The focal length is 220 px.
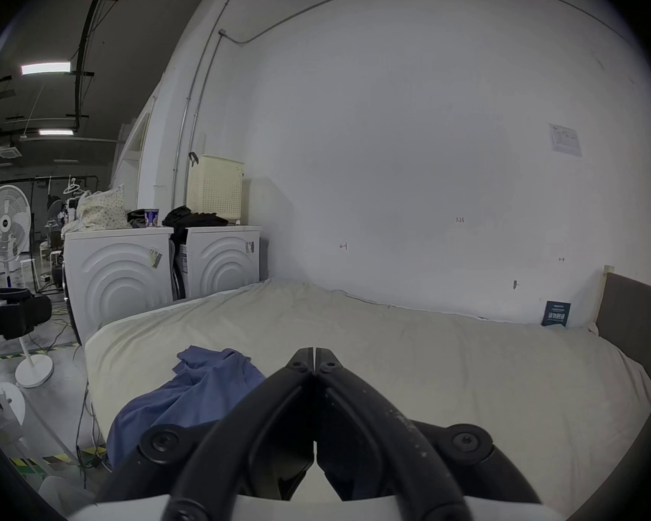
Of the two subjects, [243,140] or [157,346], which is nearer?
[157,346]

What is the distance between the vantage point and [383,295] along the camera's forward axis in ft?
3.950

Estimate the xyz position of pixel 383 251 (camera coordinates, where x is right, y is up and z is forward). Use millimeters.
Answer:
(323, 51, 1185)

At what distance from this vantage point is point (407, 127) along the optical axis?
1.020m

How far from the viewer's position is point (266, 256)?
5.447ft

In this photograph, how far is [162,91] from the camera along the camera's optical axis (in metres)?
1.531

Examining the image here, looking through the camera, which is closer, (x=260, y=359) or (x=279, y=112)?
(x=260, y=359)

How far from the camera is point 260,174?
63.91 inches

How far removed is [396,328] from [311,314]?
0.349 m

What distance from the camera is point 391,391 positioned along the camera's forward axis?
439 mm

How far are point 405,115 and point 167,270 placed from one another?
1551mm

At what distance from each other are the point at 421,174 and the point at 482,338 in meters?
0.839

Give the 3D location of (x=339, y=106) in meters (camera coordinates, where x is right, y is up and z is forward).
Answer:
(0.099, 1.014, 1.204)

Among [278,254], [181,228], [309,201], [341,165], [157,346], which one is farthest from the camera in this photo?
[278,254]

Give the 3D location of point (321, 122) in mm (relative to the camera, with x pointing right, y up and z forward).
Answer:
(-23, 931, 1288)

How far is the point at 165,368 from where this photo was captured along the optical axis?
0.415 metres

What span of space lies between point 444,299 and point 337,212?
31.20 inches

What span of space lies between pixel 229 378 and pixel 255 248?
1.136 meters

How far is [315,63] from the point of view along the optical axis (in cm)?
123.6

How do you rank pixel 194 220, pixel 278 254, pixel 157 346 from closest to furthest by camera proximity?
pixel 157 346 → pixel 194 220 → pixel 278 254

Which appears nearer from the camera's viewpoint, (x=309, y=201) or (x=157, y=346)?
(x=157, y=346)

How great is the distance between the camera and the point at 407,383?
0.465 meters

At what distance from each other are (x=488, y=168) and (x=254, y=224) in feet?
5.463
